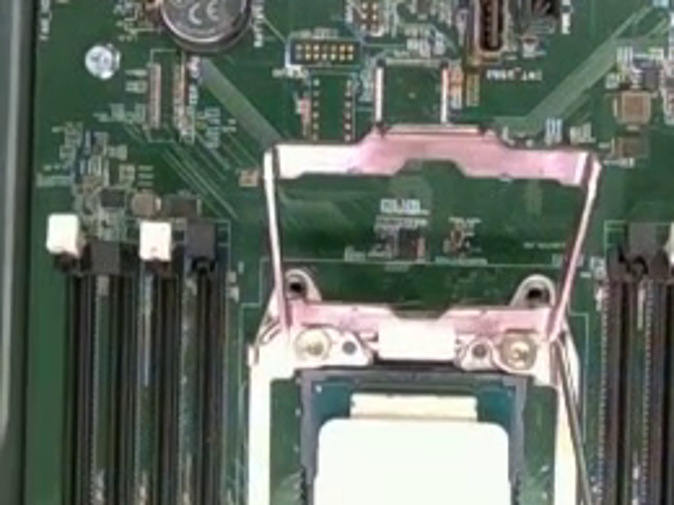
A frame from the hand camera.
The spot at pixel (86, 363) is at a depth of 0.24 meters.
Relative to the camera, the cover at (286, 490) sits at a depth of 0.24 meters.
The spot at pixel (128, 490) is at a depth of 0.24 meters.
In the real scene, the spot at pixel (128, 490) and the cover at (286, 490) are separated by 0.04 meters, point to point.
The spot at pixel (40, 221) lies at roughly 0.24 meters from the camera.
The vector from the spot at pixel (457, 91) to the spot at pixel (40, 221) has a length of 0.10 meters.
